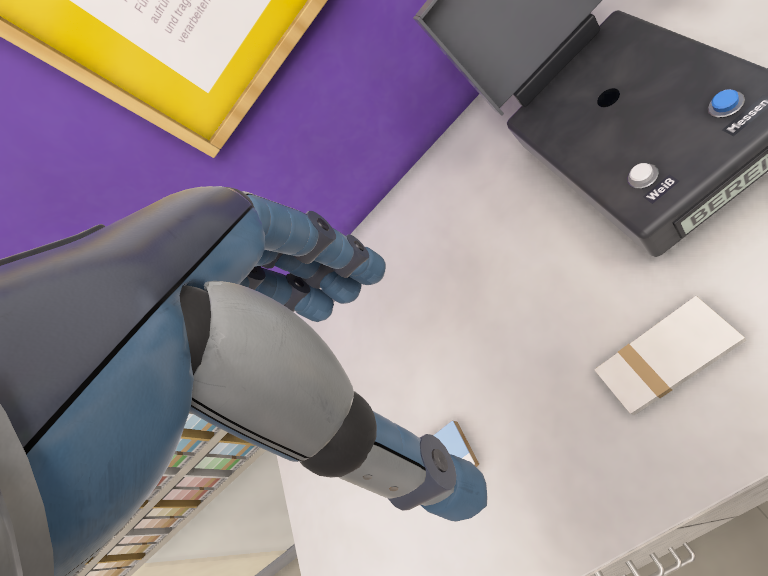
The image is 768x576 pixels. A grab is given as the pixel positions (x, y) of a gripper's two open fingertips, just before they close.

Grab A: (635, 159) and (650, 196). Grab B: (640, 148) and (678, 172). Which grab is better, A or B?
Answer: A

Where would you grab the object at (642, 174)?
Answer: [[635, 161], [652, 193]]

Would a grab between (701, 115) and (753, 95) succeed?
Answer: Yes

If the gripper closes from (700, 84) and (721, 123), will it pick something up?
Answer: No

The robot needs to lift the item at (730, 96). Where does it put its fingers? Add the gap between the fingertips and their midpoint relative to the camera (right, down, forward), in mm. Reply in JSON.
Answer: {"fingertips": [[700, 119], [754, 89]], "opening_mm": 44, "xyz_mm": [319, -170, 416]}

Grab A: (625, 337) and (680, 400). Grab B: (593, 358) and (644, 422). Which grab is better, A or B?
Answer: A

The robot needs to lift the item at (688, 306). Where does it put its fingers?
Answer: [[637, 328], [697, 389]]

